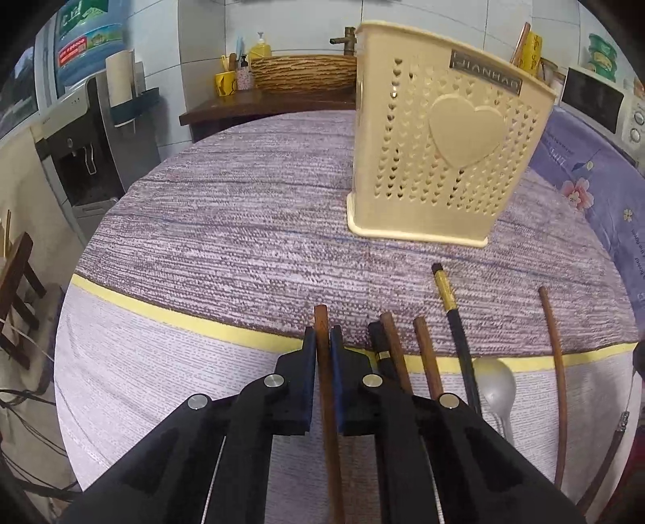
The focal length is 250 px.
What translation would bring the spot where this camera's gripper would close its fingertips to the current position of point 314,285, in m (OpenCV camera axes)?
(-0.005, -0.025, 0.029)

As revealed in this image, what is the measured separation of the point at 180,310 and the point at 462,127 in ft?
0.698

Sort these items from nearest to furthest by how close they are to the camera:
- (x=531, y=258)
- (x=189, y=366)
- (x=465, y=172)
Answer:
(x=189, y=366), (x=465, y=172), (x=531, y=258)

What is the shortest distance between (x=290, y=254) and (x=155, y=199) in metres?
0.191

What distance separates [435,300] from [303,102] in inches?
25.70

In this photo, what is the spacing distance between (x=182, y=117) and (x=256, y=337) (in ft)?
2.589

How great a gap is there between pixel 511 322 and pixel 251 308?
18.3cm

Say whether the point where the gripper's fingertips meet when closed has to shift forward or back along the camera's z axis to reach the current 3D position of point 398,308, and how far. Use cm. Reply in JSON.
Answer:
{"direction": "forward", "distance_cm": 1.9}

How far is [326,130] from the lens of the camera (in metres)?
0.361

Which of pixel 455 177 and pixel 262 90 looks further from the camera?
pixel 262 90

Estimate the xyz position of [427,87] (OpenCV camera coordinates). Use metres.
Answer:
(0.058, -0.101, 0.100)

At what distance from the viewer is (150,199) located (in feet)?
0.754

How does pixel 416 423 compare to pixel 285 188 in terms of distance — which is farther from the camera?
pixel 285 188

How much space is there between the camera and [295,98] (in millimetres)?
589

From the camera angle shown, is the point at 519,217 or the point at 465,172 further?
the point at 519,217

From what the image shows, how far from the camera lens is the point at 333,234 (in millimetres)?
191

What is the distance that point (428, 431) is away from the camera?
61 mm

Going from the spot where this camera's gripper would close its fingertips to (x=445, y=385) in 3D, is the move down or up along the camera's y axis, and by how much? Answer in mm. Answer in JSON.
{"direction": "down", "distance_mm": 30}

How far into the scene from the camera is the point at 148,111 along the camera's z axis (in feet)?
1.824

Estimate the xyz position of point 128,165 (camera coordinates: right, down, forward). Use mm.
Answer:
(-627, -338, 556)

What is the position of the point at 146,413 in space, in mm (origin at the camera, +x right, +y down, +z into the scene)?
(-101, 81, 96)

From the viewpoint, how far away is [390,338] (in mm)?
130

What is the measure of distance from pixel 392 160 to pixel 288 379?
5.37 inches

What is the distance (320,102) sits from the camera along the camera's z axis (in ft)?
1.868

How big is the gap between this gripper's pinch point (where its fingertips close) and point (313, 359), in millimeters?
37

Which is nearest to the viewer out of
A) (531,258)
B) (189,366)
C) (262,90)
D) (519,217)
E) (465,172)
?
(189,366)

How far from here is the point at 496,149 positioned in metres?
0.121
